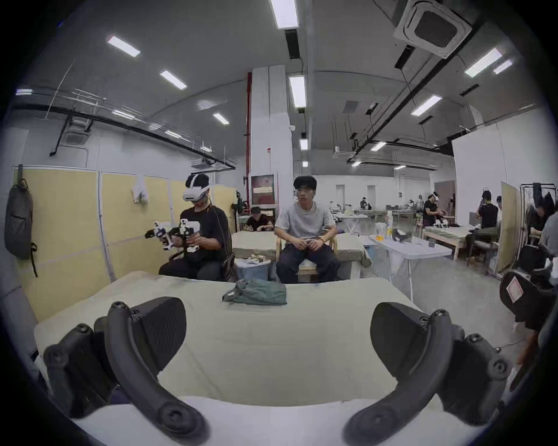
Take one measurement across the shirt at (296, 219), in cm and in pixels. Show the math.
Real size: about 54.1 cm
Opposite edges: (276, 220), (333, 219)
Size in pixels = sqrt((333 - 276)^2 + (220 - 219)^2) = 57 px
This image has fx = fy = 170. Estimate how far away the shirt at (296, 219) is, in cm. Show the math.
Depth = focal length * real size / size in pixels = 170 * 54.1 / 57 = 161.4 cm
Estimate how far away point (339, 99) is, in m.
5.289
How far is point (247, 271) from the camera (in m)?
1.734
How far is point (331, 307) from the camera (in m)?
0.713
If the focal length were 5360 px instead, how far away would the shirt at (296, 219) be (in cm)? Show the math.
Depth = focal length * real size / size in pixels = 5360 * 54.1 / 57 = 5087.3 cm
